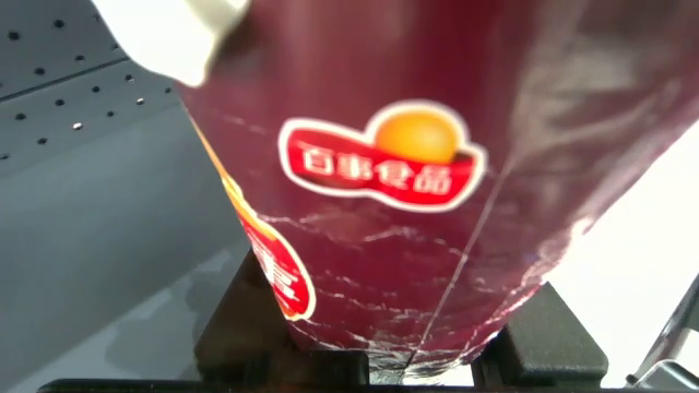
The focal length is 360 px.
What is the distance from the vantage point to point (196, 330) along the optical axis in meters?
0.23

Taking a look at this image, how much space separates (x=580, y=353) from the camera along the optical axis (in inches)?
2.70

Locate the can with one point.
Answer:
(415, 218)
